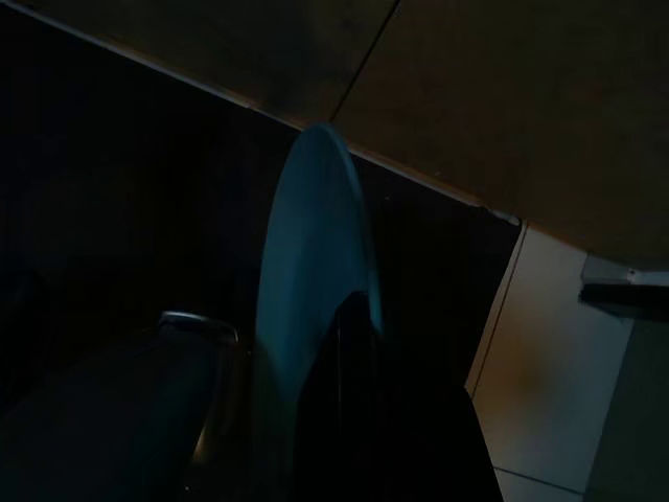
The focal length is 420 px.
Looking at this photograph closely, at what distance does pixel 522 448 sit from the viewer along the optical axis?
709 mm

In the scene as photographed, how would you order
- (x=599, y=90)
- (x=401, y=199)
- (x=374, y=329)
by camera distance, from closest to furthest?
1. (x=374, y=329)
2. (x=599, y=90)
3. (x=401, y=199)

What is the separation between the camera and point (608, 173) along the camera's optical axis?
460 mm

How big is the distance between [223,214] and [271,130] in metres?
0.147

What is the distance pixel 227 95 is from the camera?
0.622 m

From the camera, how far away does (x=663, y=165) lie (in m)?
0.413

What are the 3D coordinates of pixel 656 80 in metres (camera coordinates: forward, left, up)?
(0.315, -0.241, 0.123)

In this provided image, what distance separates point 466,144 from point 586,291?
403mm

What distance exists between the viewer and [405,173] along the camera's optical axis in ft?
2.194

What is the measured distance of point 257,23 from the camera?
41.9 centimetres

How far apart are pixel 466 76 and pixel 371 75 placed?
10.2 cm

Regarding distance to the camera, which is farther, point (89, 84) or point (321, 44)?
point (89, 84)

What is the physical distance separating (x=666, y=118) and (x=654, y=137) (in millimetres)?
31

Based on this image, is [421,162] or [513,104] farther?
[421,162]

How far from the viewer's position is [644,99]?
340 mm

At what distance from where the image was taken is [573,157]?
0.456 metres

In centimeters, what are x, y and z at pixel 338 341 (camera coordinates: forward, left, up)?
(8.5, -0.1, -1.9)
